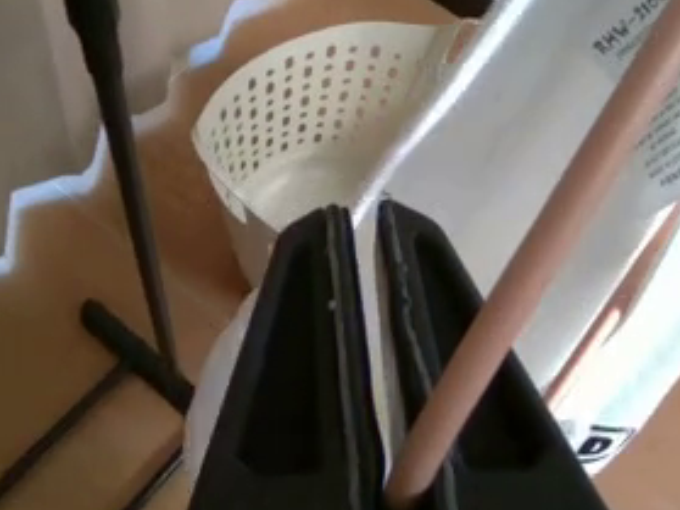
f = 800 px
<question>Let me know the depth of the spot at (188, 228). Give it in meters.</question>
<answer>1.34 metres</answer>
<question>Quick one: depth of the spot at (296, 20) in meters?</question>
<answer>1.61 metres</answer>
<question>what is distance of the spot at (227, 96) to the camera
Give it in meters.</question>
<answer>1.10 metres</answer>
